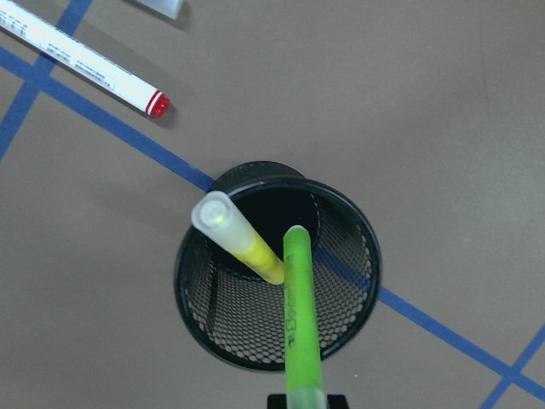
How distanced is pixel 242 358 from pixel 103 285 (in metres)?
0.122

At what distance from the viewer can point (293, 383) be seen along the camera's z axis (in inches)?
5.44

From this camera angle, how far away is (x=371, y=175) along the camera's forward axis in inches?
10.45

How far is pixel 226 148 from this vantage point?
0.251 meters

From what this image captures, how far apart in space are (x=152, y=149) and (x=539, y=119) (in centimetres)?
26.2

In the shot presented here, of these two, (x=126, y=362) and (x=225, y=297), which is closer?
(x=225, y=297)

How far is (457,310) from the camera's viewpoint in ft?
0.961

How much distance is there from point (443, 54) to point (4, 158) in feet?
0.928

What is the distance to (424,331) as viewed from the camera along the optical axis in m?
0.293

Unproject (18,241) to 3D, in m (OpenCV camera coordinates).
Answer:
(-0.161, 0.024, 0.248)

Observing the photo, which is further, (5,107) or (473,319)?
(473,319)

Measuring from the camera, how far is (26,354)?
10.36 inches

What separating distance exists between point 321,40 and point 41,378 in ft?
0.959

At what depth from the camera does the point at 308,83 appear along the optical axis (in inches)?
9.80

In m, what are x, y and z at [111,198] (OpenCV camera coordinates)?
(-0.102, -0.003, 0.249)

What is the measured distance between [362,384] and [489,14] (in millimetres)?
273

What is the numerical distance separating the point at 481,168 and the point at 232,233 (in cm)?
20.1

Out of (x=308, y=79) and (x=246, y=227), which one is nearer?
(x=246, y=227)

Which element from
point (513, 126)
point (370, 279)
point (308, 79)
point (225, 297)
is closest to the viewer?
point (370, 279)

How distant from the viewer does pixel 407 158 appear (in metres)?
0.266

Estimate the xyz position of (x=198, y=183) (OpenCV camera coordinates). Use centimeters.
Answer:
(-4.8, -1.3, 25.3)

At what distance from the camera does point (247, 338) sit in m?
0.205

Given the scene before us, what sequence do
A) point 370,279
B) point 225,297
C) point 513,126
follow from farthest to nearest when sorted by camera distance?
1. point 513,126
2. point 225,297
3. point 370,279
